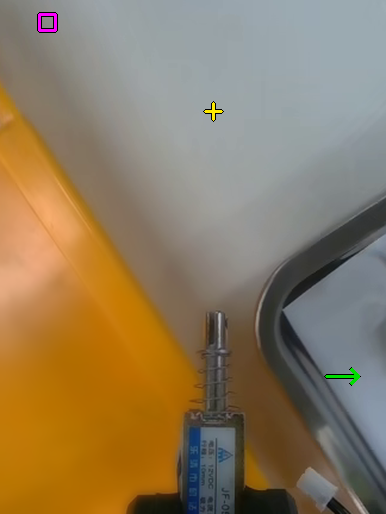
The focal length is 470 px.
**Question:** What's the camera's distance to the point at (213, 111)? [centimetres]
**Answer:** 24.2

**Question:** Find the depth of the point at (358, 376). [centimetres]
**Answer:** 25.0

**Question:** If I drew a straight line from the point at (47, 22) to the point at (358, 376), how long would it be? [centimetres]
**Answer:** 24.2

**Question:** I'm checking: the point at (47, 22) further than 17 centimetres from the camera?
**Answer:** yes

